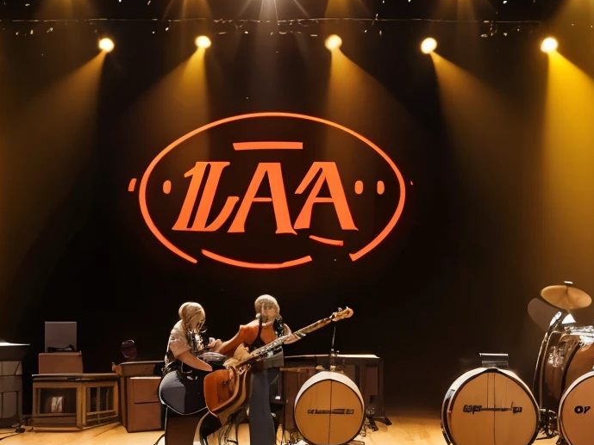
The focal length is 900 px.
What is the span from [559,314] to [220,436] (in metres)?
3.39

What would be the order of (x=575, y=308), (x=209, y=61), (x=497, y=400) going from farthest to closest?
1. (x=209, y=61)
2. (x=575, y=308)
3. (x=497, y=400)

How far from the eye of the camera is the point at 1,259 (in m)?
9.55

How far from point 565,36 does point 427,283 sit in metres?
3.04

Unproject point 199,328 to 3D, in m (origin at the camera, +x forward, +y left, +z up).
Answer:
(7.15, 0.78, -0.85)

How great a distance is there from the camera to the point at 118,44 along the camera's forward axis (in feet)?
32.4

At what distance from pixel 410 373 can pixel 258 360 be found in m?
3.58

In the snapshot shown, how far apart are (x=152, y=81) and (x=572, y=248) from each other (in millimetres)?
4899

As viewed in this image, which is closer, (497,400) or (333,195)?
(497,400)

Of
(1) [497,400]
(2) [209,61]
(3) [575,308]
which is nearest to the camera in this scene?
(1) [497,400]

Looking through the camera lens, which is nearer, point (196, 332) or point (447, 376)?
point (196, 332)

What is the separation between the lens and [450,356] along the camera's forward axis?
32.9 feet

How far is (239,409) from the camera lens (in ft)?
22.7

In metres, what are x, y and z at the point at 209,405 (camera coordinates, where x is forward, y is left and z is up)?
(6.75, 0.66, -1.39)

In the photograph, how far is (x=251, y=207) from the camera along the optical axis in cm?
993

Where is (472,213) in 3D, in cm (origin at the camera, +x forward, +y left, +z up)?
(1010, -190, 10)

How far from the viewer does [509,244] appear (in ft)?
33.0

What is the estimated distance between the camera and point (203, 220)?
32.4 feet

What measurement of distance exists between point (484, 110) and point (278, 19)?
2.46m

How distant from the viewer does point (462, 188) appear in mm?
10110

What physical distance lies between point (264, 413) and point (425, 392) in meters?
3.44

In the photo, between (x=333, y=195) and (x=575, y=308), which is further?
(x=333, y=195)

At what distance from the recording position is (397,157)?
1008 cm
